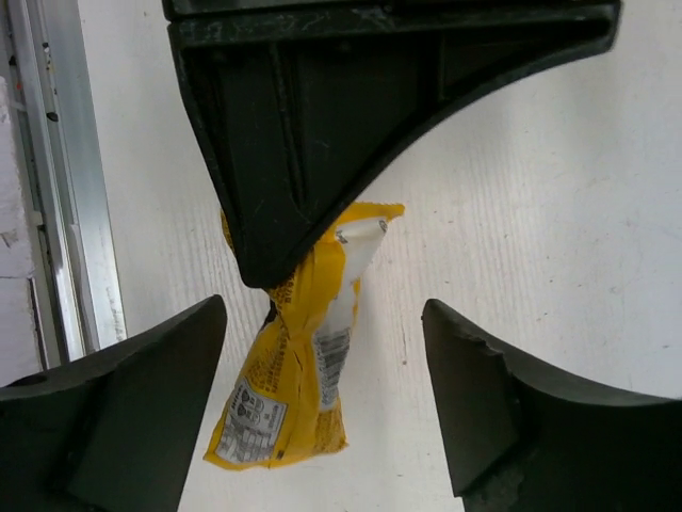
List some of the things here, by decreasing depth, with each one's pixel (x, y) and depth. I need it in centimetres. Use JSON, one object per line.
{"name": "silver metal rail", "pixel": [46, 35], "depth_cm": 23.6}
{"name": "yellow snack wrapper", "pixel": [283, 405], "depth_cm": 15.5}

